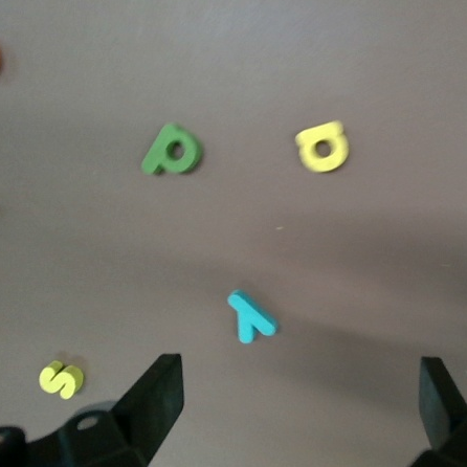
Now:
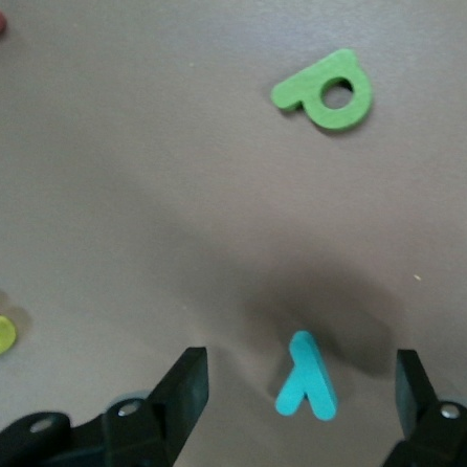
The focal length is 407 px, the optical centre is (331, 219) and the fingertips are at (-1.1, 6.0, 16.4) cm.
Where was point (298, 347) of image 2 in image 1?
[234, 300]
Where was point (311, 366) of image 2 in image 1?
[246, 307]
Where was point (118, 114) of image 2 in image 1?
[72, 219]
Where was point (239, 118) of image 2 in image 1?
[134, 189]
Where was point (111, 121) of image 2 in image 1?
[70, 225]
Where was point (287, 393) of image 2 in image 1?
[242, 330]
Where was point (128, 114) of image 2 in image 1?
[77, 217]
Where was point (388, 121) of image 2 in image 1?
[214, 149]
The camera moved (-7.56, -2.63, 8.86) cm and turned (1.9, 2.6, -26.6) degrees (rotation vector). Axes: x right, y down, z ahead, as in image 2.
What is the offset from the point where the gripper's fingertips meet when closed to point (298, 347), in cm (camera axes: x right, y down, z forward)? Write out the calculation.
Match in image 1: (234, 300)
Lens distortion: small
Corrected for the turn = (234, 300) rotated by (-1.9, -2.6, 26.6) degrees = (185, 257)
Parallax in x = 185 − 298 = -113 px
Pixels from centre = 185 − 331 = -146 px
Depth = (focal length × move right − pixels from centre × move ahead) / parallax = (407 × (-7.56) − (-146) × 8.86) / (-113) = (-3076.92 − (-1293.56)) / (-113) = -1783.36 / (-113) = 15.8 cm
Right of the camera = (x − centre x) × depth / focal length = (298 − 331) × 15.8 / 407 = -1.3 cm
Down from the camera = (y − centre y) × depth / focal length = (347 − 219) × 15.8 / 407 = 5.0 cm
Offset = (right, down, depth) − fingertips = (-1.3, 5.0, 15.8) − (-1.1, 6.0, 16.4) = (-0.2, -1.0, -0.6) cm
Between the fingers? maybe
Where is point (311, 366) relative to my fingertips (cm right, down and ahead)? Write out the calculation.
Match in image 1: (246, 307)
Lens distortion: small
Corrected for the turn = (246, 307) rotated by (-1.9, -2.6, 26.6) degrees = (192, 269)
Parallax in x = 192 − 311 = -119 px
Pixels from centre = 192 − 331 = -139 px
Depth = (focal length × move right − pixels from centre × move ahead) / parallax = (407 × (-7.56) − (-139) × 8.86) / (-119) = (-3076.92 − (-1231.54)) / (-119) = -1845.38 / (-119) = 15.5 cm
Right of the camera = (x − centre x) × depth / focal length = (311 − 331) × 15.5 / 407 = -0.8 cm
Down from the camera = (y − centre y) × depth / focal length = (366 − 219) × 15.5 / 407 = 5.6 cm
Offset = (right, down, depth) − fingertips = (-0.8, 5.6, 15.5) − (-1.1, 6.0, 16.4) = (0.3, -0.4, -0.9) cm
Between the fingers? yes
